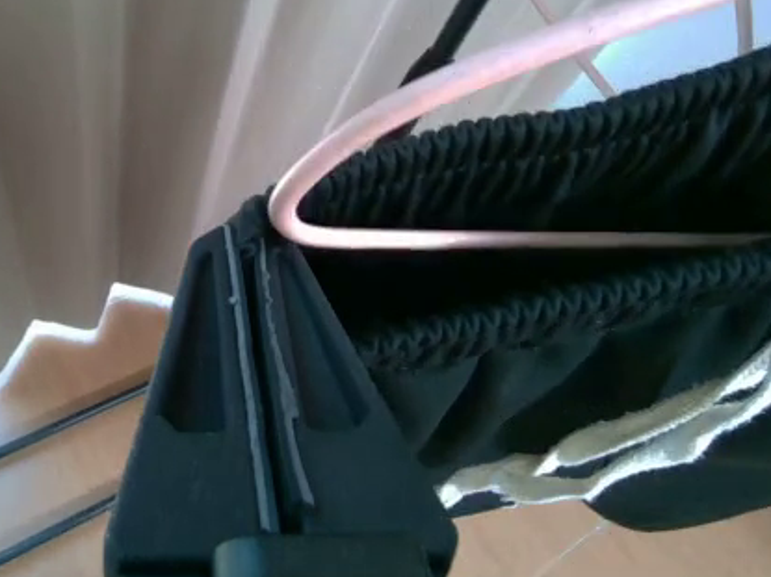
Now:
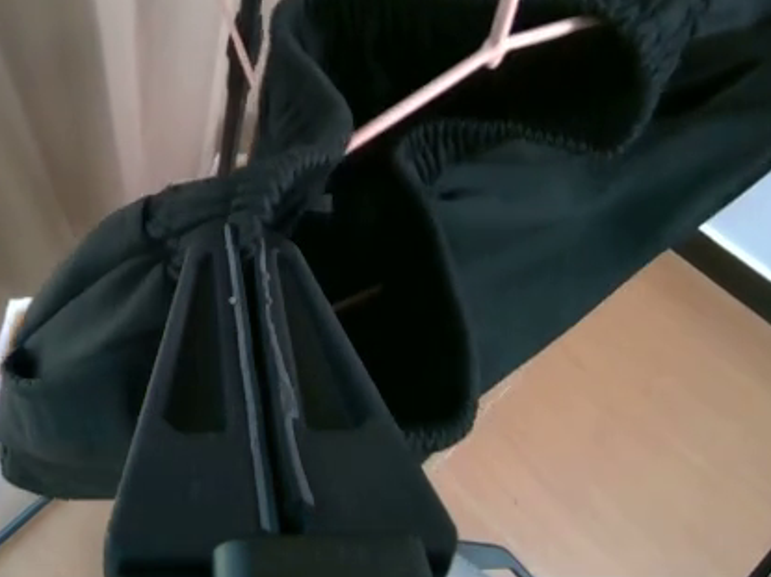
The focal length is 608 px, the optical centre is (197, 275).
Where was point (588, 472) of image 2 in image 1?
out of view
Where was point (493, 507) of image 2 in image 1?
out of view
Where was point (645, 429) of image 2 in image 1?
out of view
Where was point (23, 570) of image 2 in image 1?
out of view
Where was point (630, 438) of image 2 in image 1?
out of view
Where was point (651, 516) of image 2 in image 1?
out of view
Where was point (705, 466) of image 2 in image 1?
out of view
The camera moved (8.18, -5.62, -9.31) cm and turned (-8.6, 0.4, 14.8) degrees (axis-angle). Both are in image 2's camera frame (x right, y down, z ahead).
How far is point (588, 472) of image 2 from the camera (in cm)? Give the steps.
Same point in image 1: out of view, so can't triangulate
Depth ≈ 120.5 cm
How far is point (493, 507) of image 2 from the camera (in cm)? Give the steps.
Same point in image 1: out of view, so can't triangulate
Depth ≈ 117.1 cm
